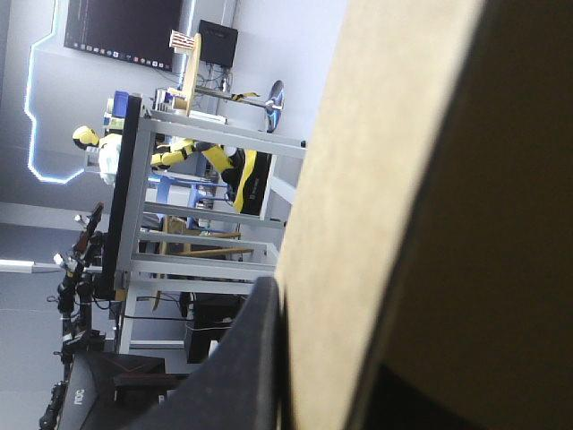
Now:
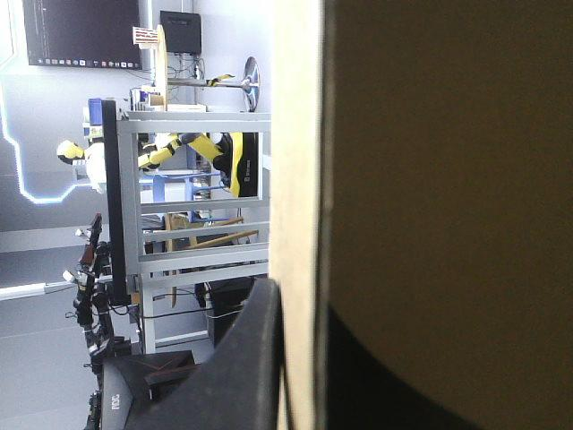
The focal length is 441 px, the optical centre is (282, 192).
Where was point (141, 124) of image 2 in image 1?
[161, 125]
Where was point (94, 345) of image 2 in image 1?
[69, 334]
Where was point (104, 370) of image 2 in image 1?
[74, 362]
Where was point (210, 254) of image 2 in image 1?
[202, 265]
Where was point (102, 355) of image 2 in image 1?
[75, 346]
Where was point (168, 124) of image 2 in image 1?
[187, 130]
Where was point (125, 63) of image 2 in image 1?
[157, 62]
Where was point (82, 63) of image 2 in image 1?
[116, 54]
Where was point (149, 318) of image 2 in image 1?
[129, 317]
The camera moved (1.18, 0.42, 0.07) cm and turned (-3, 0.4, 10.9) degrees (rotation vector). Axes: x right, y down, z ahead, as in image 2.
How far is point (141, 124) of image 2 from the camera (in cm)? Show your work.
Same point in image 1: (161, 125)
Lens distortion: small
With the camera's turn undone = (161, 125) rotated by (3, -0.4, -10.9) degrees = (144, 126)
Disparity in x = 144 - 141 = 3 px, too small to triangulate
Depth ≈ 168.0 cm
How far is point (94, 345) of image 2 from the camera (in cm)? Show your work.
Same point in image 1: (69, 334)
Lens distortion: small
With the camera's turn undone = (69, 334) rotated by (3, -0.4, -10.9) degrees = (97, 347)
Disparity in x = 97 - 94 = 3 px, too small to triangulate
Depth ≈ 191.3 cm
